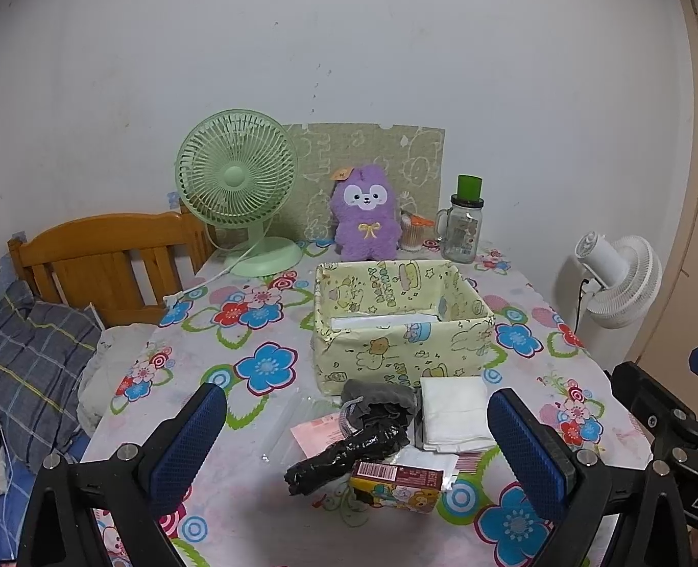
Given the green desk fan @ <237, 184> and pixel <538, 470>, the farther one from the lens is the green desk fan @ <237, 184>.
The z-distance from the camera to the folded white cloth @ <456, 414> is 26.7 centimetres.
Measured from the camera, the purple plush toy @ <364, 215> is 63.1 centimetres away.
The Euclidean distance from the grey drawstring pouch @ <377, 395> to the pink paper slip @ <316, 436> measures 7.4 centimetres.
The depth gap between the floral worktop @ <269, 546> and the farther green lid @ <469, 188> is 40.1 centimetres.
Measured from the camera, the black crumpled bag @ <347, 455> is 23.6 centimetres away.
